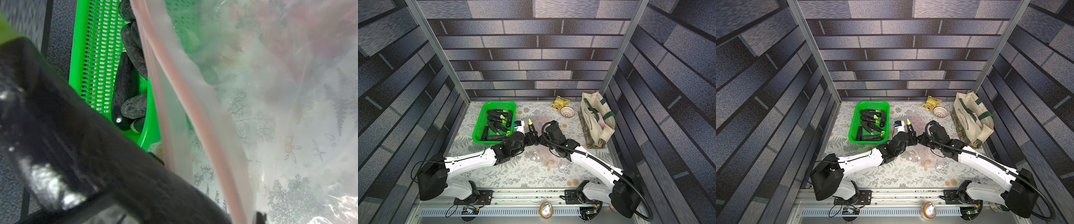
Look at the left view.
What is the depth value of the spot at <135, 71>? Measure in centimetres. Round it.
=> 50
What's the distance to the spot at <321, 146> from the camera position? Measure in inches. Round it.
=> 9
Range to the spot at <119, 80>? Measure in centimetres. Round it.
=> 50
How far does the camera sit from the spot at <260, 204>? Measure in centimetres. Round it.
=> 28
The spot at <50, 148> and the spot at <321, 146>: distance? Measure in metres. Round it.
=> 0.22
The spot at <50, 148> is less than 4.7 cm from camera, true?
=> no
